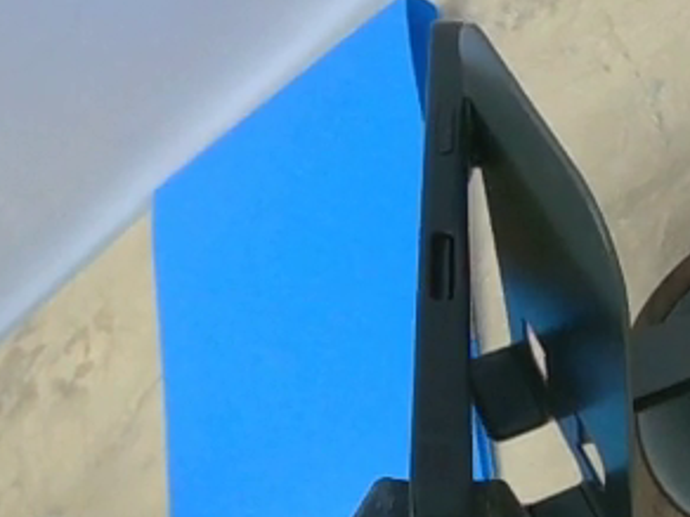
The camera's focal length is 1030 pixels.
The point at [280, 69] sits 0.50 m from the camera.
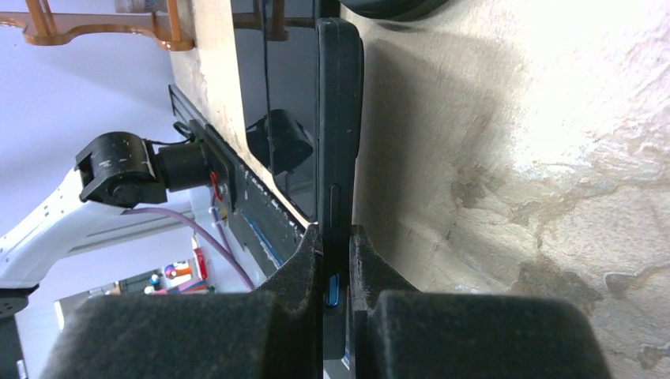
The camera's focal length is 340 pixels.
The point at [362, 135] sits 0.18 m from the camera.
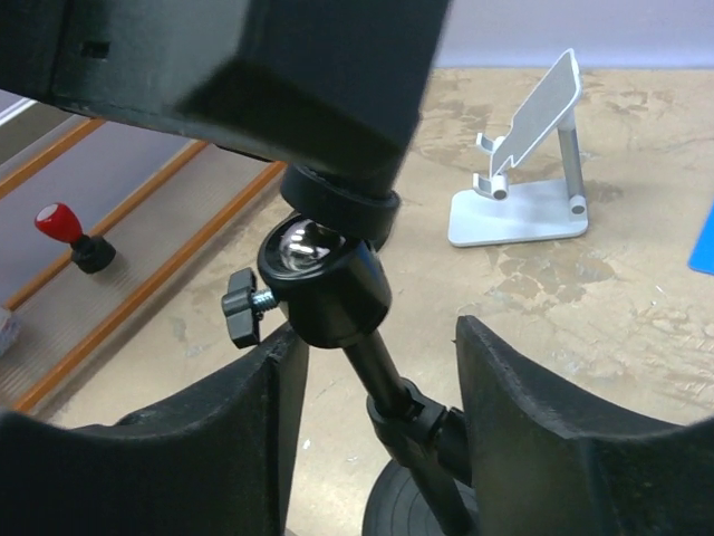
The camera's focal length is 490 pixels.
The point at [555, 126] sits 0.30 m from the camera.
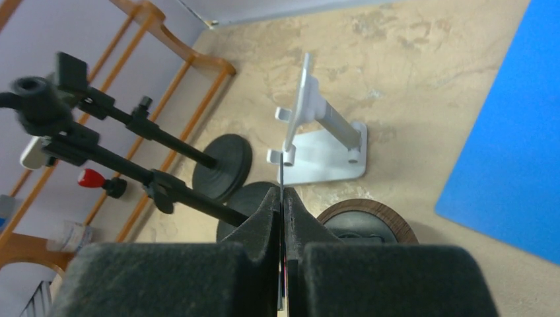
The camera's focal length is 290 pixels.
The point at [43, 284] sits 0.65 m from the camera.
